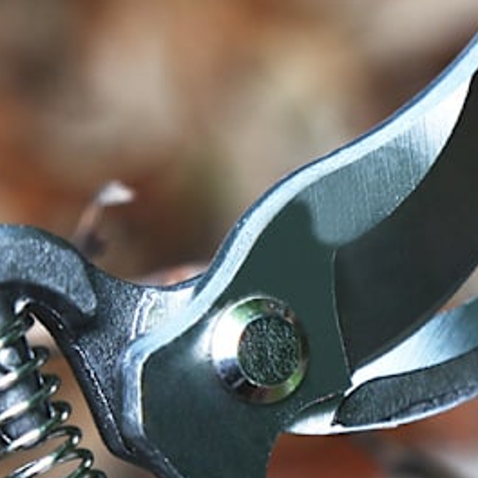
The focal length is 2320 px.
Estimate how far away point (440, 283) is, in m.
0.292
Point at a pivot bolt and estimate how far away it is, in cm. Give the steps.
Pixel: (259, 348)
Opposite edges: (243, 299), (276, 401)
Apparent size = sqrt((276 - 243)**2 + (401 - 299)**2) = 107 px
Actual size ~ 1.3 cm
Depth = focal length * actual size / apparent size = 2320 * 1.3 / 107 = 28.2 cm
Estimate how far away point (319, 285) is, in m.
0.280
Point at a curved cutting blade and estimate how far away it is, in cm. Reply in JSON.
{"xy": [391, 210], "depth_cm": 28.3}
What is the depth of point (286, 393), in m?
0.278
